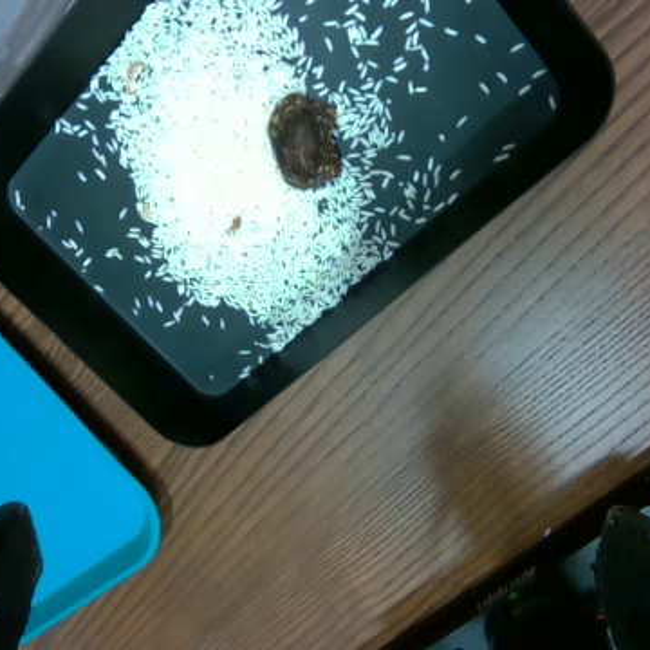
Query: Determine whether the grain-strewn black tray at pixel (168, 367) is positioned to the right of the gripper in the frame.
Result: nope
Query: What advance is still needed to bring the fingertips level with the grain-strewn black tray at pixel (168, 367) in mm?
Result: 228 millimetres
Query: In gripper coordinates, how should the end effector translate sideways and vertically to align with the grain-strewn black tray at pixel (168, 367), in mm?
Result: left: 86 millimetres, then down: 94 millimetres
